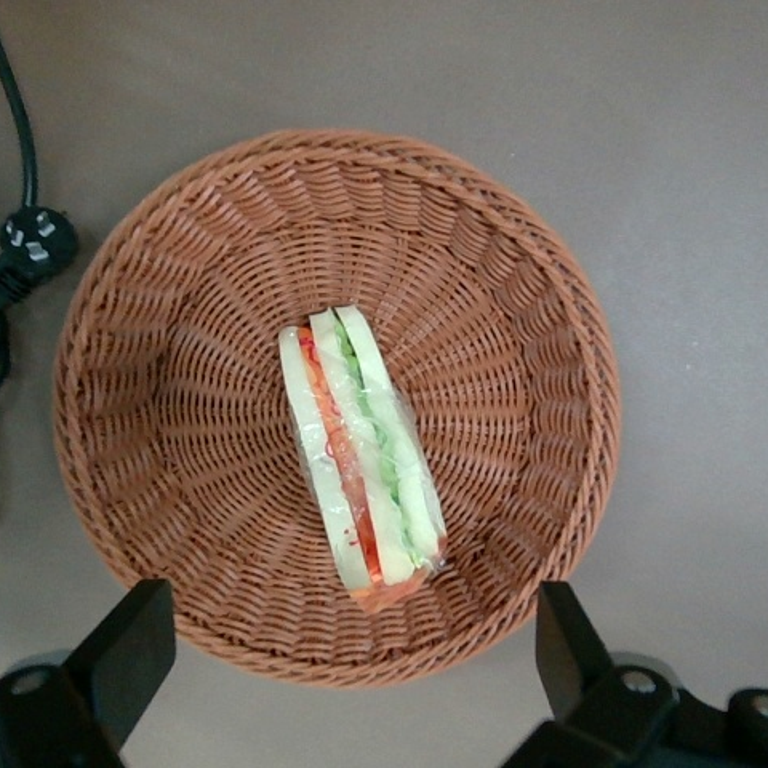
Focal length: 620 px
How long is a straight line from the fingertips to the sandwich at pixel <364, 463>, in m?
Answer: 0.114 m
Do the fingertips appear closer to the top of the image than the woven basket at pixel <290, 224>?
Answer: no
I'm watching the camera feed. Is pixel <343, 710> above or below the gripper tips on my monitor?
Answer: below
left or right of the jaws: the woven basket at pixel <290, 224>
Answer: left
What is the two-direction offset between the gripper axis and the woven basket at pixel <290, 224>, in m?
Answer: 0.051 m left, 0.114 m up
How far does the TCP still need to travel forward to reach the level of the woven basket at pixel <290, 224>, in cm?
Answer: 20.2 cm
